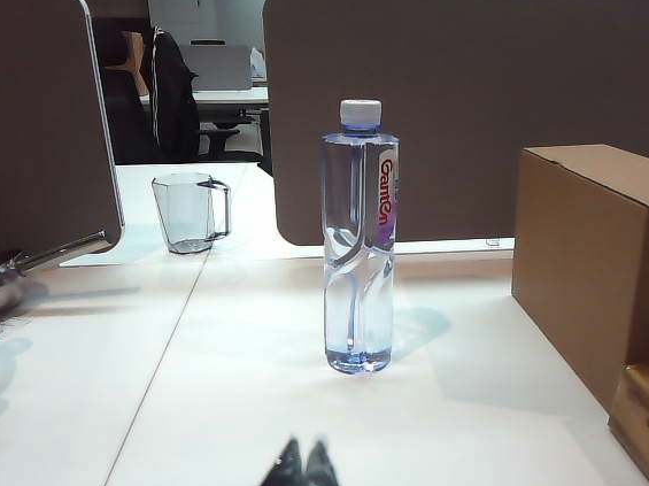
Q1. How wide does the hand have to open to take the bottle?
Options: 0.03 m | 0.06 m
A1. 0.06 m

Q2. Length of the bottle?
Options: 0.16 m | 0.23 m
A2. 0.23 m

Q3. Tell me the distance from the viewpoint to the bottle.
Options: 0.42 m | 0.26 m
A3. 0.42 m

